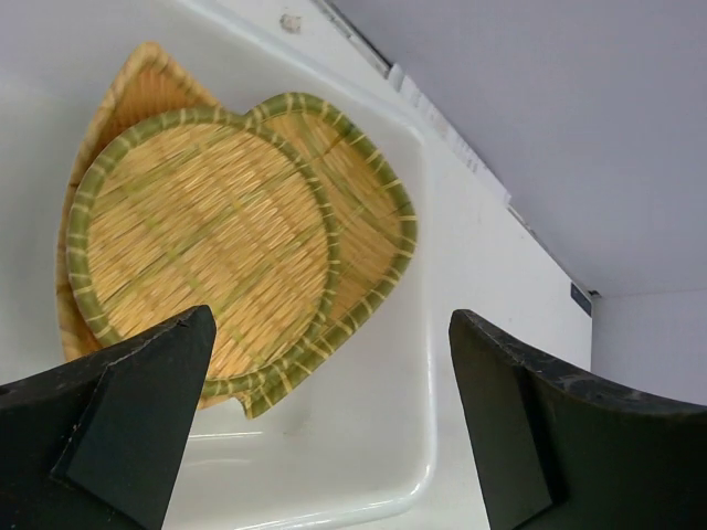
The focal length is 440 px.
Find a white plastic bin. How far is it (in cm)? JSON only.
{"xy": [339, 455], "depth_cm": 34.6}
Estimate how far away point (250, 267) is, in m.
0.294
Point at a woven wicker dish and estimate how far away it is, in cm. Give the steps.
Location: (197, 209)
Edge pixels: (80, 185), (330, 308)
Span in pixels = sqrt((330 - 80)^2 + (308 - 185)^2) = 279 px
Actual span: about 17.5 cm
Depth = focal length * actual span / span in pixels = 440 * 17.5 / 279 = 27.6 cm
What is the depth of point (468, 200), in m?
0.654
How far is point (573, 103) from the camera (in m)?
0.572
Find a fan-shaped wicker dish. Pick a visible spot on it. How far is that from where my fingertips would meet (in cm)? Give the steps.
Where the fingertips would meet: at (329, 318), depth: about 14.9 cm
Fan-shaped wicker dish: at (377, 223), depth: about 35.1 cm
Ahead = object depth - fingertip depth = 35.1 - 14.9 = 20.2 cm
Right of the fingertips: about 3.1 cm
Down from the fingertips: about -5.4 cm
Distance = sqrt(ahead^2 + right^2 + down^2) = sqrt(20.2^2 + 3.1^2 + (-5.4)^2) = 21.1 cm
